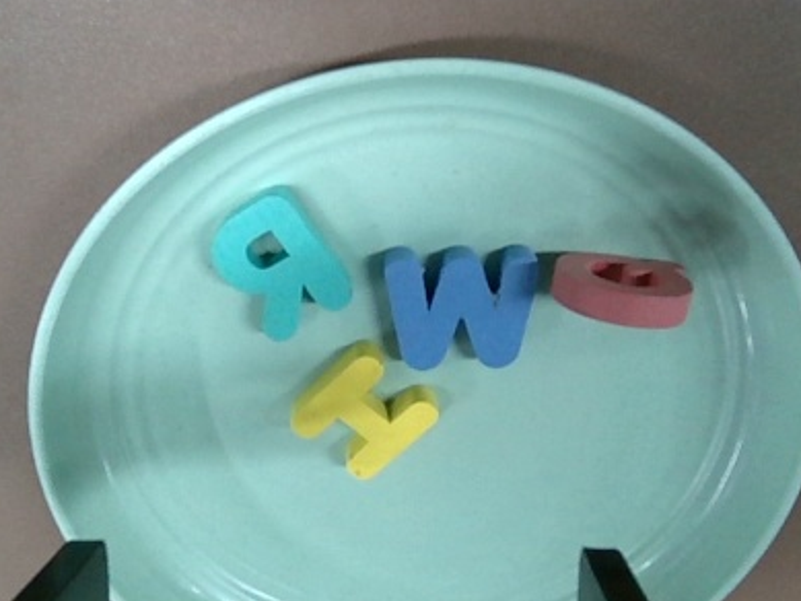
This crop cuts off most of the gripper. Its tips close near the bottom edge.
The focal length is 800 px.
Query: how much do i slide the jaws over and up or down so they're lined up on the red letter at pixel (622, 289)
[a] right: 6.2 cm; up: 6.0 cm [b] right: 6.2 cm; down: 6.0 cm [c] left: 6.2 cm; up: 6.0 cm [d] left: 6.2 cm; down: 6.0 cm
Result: a
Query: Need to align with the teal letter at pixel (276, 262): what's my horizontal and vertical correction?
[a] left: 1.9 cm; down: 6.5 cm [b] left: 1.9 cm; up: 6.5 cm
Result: b
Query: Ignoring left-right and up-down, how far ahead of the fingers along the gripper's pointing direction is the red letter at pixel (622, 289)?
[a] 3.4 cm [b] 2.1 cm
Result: b
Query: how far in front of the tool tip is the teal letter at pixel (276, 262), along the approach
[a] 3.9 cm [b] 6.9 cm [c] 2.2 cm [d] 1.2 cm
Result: a
